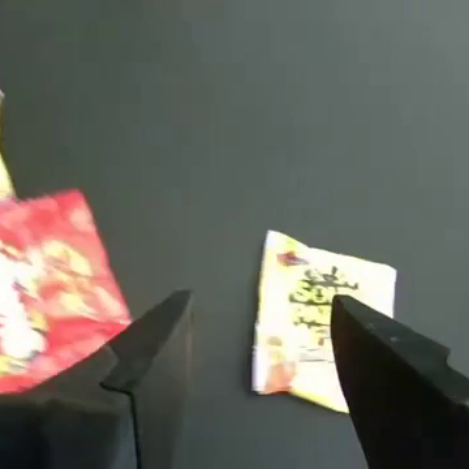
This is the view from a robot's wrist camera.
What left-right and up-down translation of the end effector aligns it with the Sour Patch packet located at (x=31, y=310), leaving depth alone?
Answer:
Left: 9.8 cm and down: 4.1 cm.
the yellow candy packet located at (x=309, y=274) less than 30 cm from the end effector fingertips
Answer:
Yes.
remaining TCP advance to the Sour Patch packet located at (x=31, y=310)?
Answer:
6.8 cm.
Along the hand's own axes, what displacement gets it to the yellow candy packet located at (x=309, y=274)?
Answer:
Right: 3.2 cm, down: 4.0 cm and forward: 10.4 cm.
